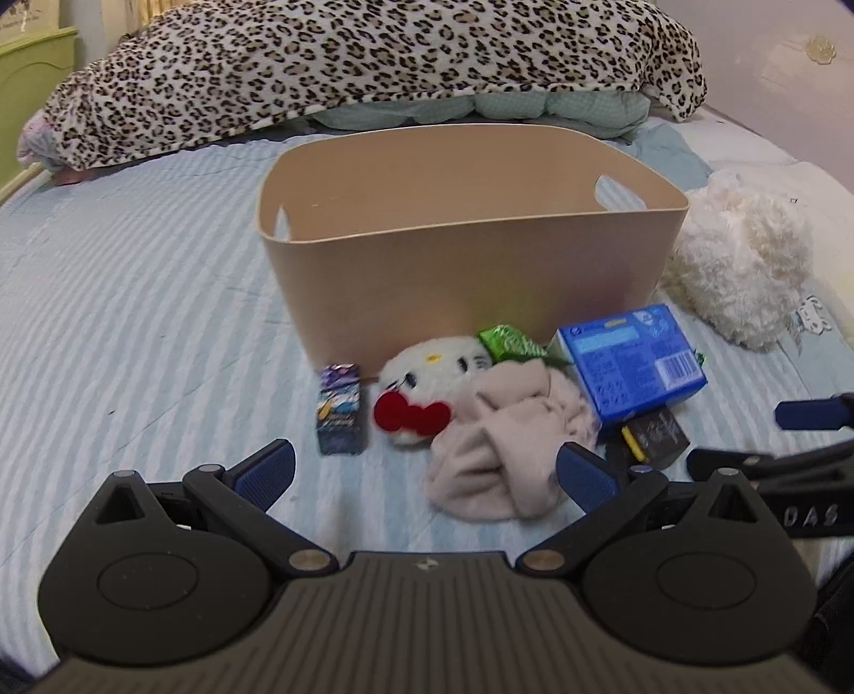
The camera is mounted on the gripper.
If both were moved onto an empty tray, which would take up less of its surface, the little purple box at (342, 409) or the tan tub at (470, 267)?
Options: the tan tub | the little purple box
the little purple box
Which would be harder to squeeze onto a nearly full shelf, the little purple box at (342, 409) or the tan tub at (470, 267)?
Options: the little purple box | the tan tub
the tan tub
